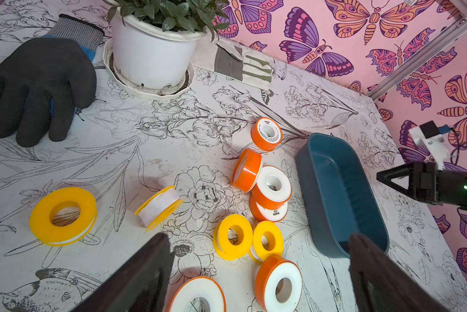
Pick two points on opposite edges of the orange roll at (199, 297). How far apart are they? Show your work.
Physical size: about 6.4 cm
Edges: (172, 297), (224, 297)
Apparent size = 224 - 172 = 52 px
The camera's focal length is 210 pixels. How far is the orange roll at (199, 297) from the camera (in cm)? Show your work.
Distance = focal length * physical size / apparent size = 210 * 6.4 / 52 = 25.8 cm
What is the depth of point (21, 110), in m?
0.29
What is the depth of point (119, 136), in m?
0.34
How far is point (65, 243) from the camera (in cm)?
24.6
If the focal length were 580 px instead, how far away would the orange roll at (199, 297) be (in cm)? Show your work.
Distance = focal length * physical size / apparent size = 580 * 6.4 / 52 = 71.4 cm
